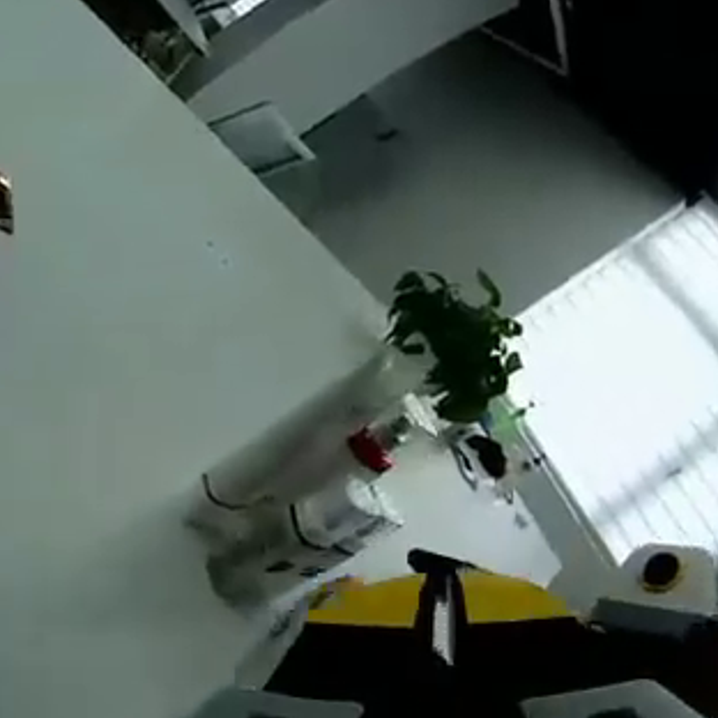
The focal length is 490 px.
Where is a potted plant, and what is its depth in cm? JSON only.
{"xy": [461, 334], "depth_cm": 107.3}
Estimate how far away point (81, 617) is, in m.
0.17
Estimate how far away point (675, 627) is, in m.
0.22
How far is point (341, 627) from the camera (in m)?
0.08
